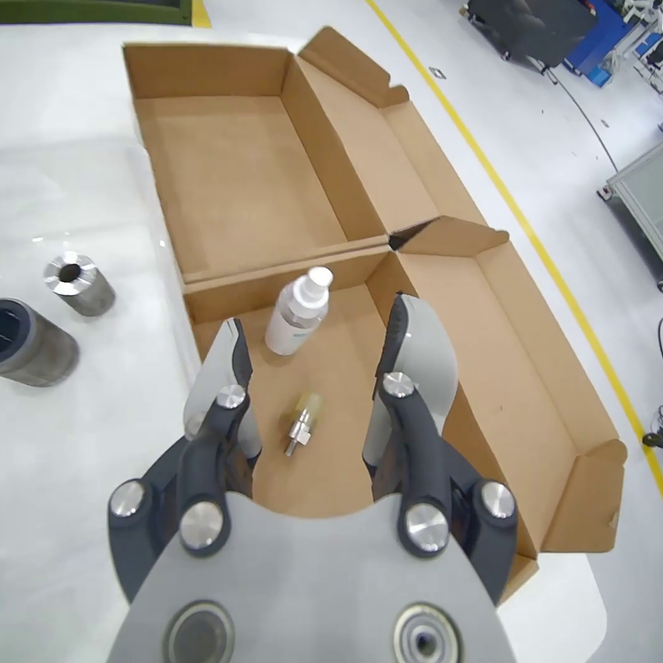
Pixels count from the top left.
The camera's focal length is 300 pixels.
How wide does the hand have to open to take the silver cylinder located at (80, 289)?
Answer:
38 mm
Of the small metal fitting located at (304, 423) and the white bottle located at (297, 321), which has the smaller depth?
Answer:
The white bottle
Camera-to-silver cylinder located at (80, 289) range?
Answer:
233 mm
